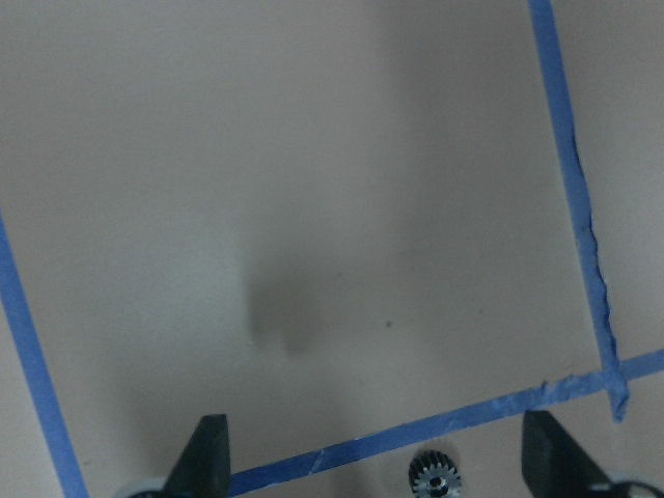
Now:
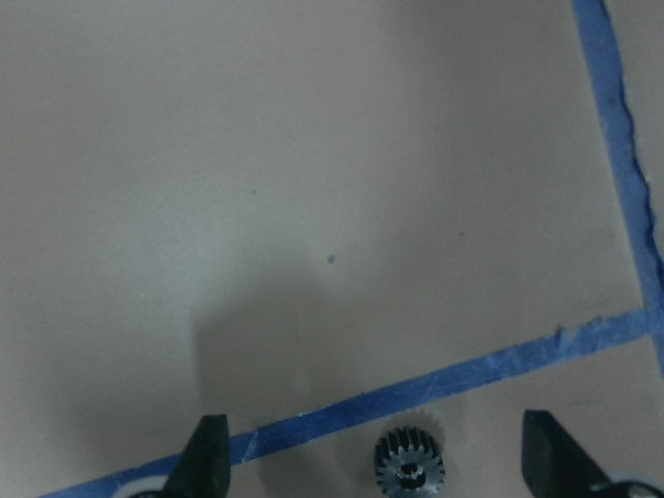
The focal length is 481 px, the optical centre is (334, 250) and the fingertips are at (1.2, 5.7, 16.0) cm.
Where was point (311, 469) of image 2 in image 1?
[362, 481]
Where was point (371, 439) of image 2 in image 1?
[407, 459]
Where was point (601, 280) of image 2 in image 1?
[572, 348]
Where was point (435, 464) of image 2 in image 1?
[455, 478]
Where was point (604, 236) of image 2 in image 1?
[576, 318]
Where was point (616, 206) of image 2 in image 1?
[585, 299]
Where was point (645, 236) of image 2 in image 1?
[604, 319]
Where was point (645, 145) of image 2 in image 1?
[605, 259]
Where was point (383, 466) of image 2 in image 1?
[418, 478]
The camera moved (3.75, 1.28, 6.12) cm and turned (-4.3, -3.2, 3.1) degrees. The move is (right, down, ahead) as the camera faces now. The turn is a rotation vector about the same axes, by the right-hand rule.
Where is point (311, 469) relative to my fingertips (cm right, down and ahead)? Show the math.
In image 1: (362, 481)
Lens distortion: small
Corrected for the turn = (362, 481) rotated by (4.3, 3.2, -3.1) degrees = (399, 437)
Parallax in x = 399 - 311 = 88 px
Pixels from centre = 399 - 334 = 65 px
Depth = (focal length × move right - pixels from centre × move ahead) / parallax = (481 × 3.75 - 65 × 6.12) / 88 = (1803.75 - 397.8) / 88 = 1405.95 / 88 = 16.0 cm
Right of the camera = (x - centre x) × depth / focal length = (311 - 334) × 16.0 / 481 = -0.8 cm
Down from the camera = (y - centre y) × depth / focal length = (469 - 250) × 16.0 / 481 = 7.3 cm
From the fingertips = (right, down, depth) - fingertips = (-0.8, 7.3, 16.0) - (1.2, 5.7, 16.0) = (-2.0, 1.6, 0.0) cm
If I closed now, would that point be between the fingertips? maybe
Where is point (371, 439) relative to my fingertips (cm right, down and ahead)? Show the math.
In image 1: (407, 459)
Lens distortion: small
Corrected for the turn = (407, 459) rotated by (4.3, 3.2, -3.1) degrees = (442, 414)
Parallax in x = 442 - 371 = 71 px
Pixels from centre = 442 - 334 = 108 px
Depth = (focal length × move right - pixels from centre × move ahead) / parallax = (481 × 3.75 - 108 × 6.12) / 71 = (1803.75 - 660.96) / 71 = 1142.79 / 71 = 16.1 cm
Right of the camera = (x - centre x) × depth / focal length = (371 - 334) × 16.1 / 481 = 1.2 cm
Down from the camera = (y - centre y) × depth / focal length = (439 - 250) × 16.1 / 481 = 6.3 cm
From the fingertips = (right, down, depth) - fingertips = (1.2, 6.3, 16.1) - (1.2, 5.7, 16.0) = (0.0, 0.6, 0.1) cm
If I closed now, would that point be between the fingertips? yes
